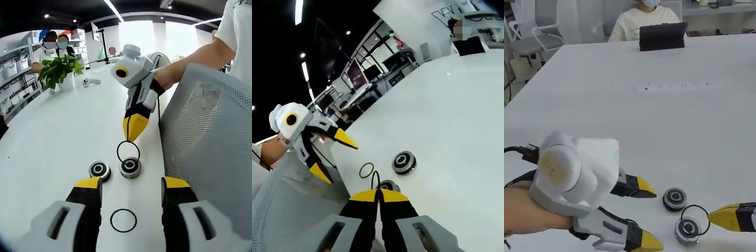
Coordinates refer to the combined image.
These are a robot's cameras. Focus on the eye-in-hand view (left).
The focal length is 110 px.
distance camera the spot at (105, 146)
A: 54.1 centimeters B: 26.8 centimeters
B
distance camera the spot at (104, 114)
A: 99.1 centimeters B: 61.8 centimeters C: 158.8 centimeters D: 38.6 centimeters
D
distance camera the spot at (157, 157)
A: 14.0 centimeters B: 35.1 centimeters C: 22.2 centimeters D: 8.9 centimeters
C
